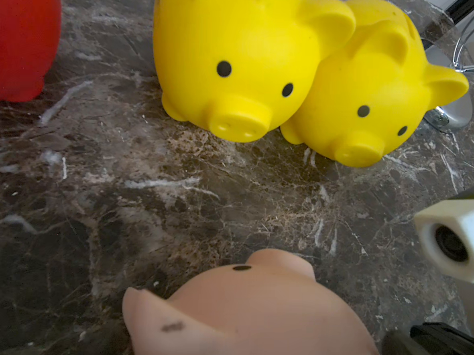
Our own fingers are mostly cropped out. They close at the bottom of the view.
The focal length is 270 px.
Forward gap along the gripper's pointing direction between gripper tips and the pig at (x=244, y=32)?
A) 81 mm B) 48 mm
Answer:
A
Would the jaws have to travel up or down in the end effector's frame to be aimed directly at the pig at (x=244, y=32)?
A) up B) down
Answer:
A
